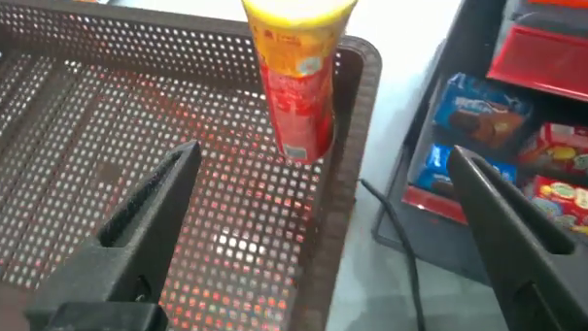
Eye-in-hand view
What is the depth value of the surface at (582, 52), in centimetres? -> about 23.2 cm
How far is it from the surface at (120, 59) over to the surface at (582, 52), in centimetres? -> about 47.8 cm
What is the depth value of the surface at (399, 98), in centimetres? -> about 120.2 cm
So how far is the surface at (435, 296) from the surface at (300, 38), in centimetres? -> about 99.9 cm
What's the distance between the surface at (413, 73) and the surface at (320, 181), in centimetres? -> about 104.0 cm
